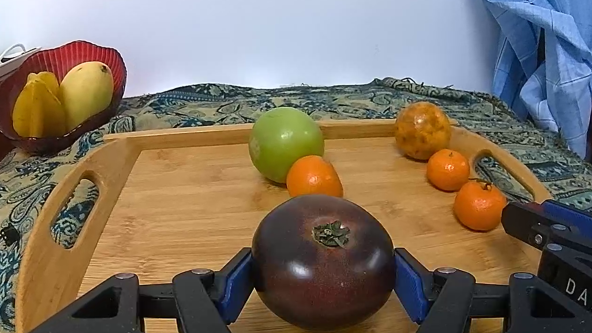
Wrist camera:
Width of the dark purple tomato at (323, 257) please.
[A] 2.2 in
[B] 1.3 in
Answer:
A
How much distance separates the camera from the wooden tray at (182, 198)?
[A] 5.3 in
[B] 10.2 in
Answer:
B
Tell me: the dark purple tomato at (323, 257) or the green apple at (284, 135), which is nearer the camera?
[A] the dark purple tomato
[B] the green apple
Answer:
A
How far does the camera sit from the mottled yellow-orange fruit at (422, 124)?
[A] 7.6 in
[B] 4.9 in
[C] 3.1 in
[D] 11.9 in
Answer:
D
